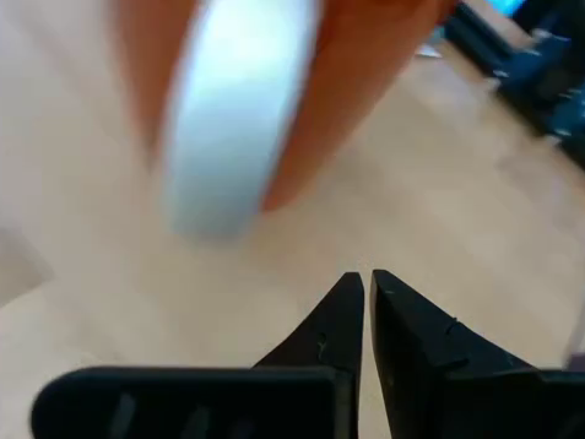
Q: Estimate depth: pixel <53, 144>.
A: 150 millimeters from the camera.
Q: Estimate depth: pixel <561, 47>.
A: 458 millimeters from the camera.
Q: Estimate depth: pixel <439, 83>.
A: 483 millimeters from the camera.
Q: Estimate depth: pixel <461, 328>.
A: 70 millimeters from the camera.
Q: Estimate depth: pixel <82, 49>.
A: 174 millimeters from the camera.
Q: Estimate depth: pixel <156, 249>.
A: 142 millimeters from the camera.
